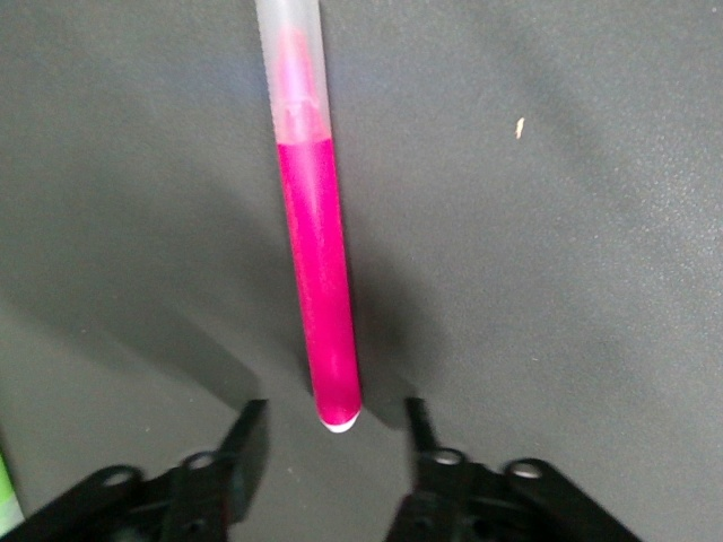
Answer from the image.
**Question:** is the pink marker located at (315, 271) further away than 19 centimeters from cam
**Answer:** nope

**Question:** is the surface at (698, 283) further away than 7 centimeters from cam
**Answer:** yep

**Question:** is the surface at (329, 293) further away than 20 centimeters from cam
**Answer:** nope

